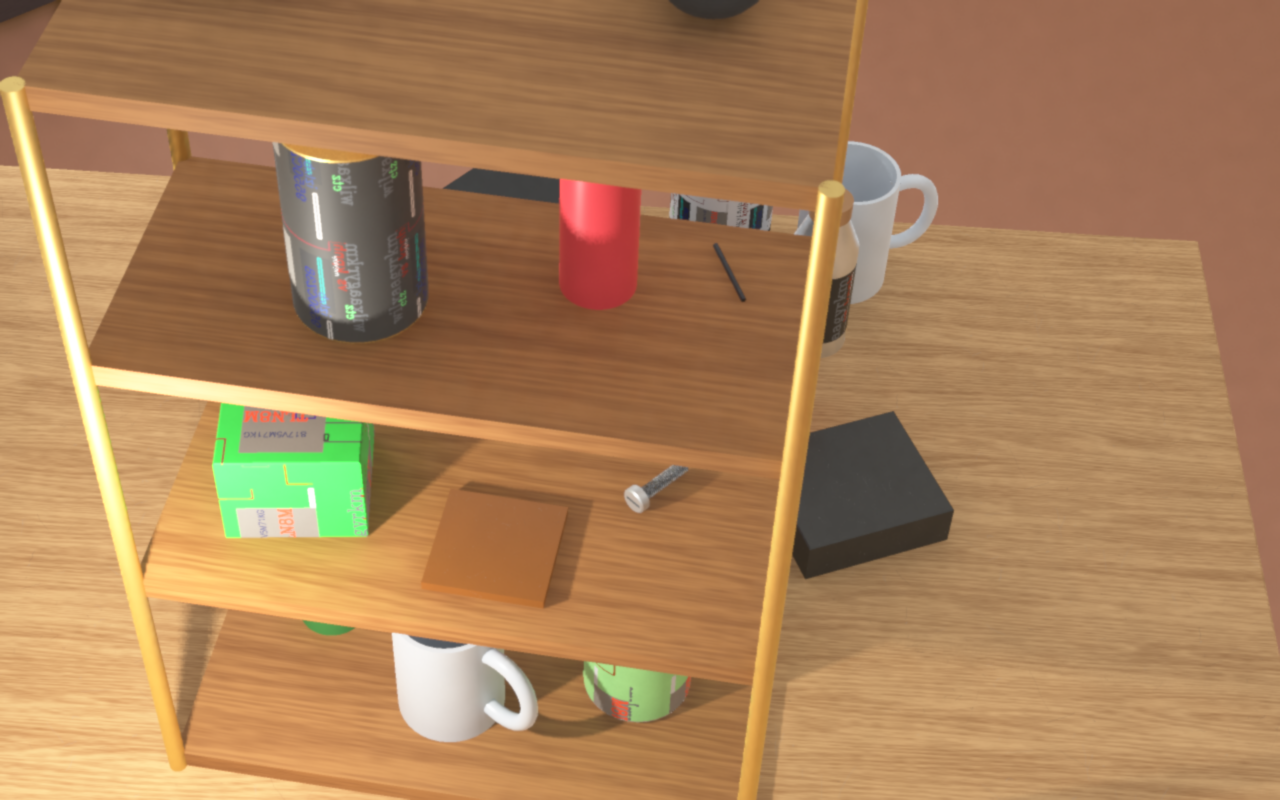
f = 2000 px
**Depth check: is the box seen at (x=292, y=473) in front of point (x=948, y=727) from the camera's point of view? (yes/no)**
yes

**Can you tell me which is farther away, point (x=432, y=179) or point (x=227, y=185)?**
point (x=432, y=179)

**Would you say point (x=410, y=139) is behind the bolt seen at (x=644, y=493), depth-wise, from the camera's view? (yes/no)**
no

**I need to know which of point (x=104, y=318) and point (x=1078, y=38) is farther from the camera.**
point (x=1078, y=38)

**Next, the distance between point (x=1078, y=38) and the bolt seen at (x=644, y=493).**
74.2 inches

**What's the camera depth reading for point (x=425, y=420)?**
37.0 inches

